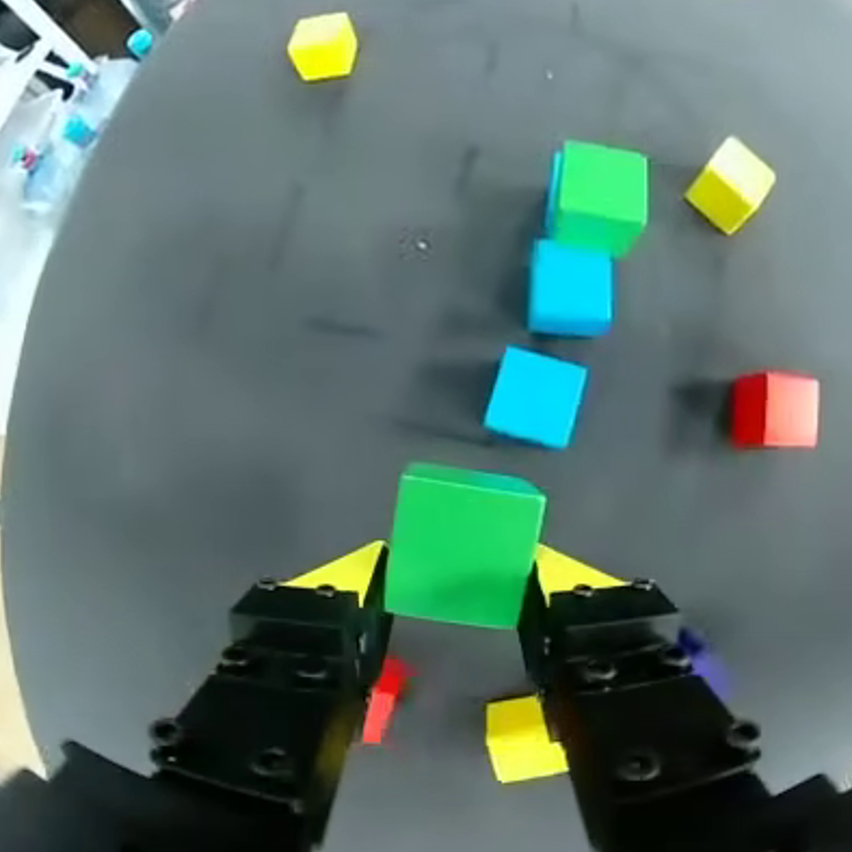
Carrying the green cube at pixel column 463, row 539 to the yellow cube at pixel column 731, row 182 means a horizontal move to the right in the frame.
Along the image's vertical axis, the yellow cube at pixel column 731, row 182 is displaced from the blue cube at pixel column 541, row 388 in this direction: up.
In image terms, the vertical direction the green cube at pixel column 463, row 539 must move to reach the yellow cube at pixel column 731, row 182 is up.
